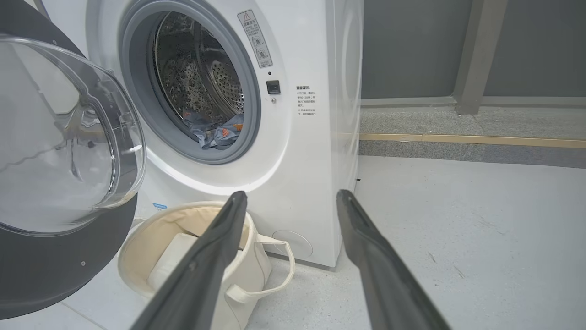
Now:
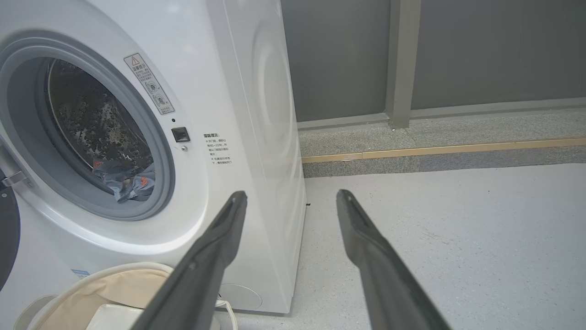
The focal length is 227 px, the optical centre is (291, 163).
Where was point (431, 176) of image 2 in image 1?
[495, 167]
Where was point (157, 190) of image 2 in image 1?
[242, 138]
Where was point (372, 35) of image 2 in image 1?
[450, 10]
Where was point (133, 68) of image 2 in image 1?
[244, 24]
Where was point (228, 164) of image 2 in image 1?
[312, 116]
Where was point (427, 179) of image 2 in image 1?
[489, 171]
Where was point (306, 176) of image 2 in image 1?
[359, 153]
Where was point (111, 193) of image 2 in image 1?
[197, 140]
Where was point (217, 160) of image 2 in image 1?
[303, 111]
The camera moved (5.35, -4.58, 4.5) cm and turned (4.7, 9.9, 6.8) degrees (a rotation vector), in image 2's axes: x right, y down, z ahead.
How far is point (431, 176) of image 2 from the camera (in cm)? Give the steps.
Same point in image 1: (495, 167)
Lens distortion: too large to triangulate
Depth ≈ 94.5 cm
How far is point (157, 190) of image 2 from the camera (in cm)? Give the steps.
Same point in image 1: (242, 138)
Lens distortion: small
Corrected for the turn = (242, 138) rotated by (-4.7, -9.9, -6.8) degrees = (198, 165)
Shift in x = 198 − 157 = 41 px
Pixels from centre = 198 − 291 = -93 px
Depth = (focal length × move right − pixels from centre × move ahead) / shift = (227 × 5.35 − (-93) × 4.5) / 41 = (1214.45 − (-418.5)) / 41 = 1632.95 / 41 = 39.8 cm
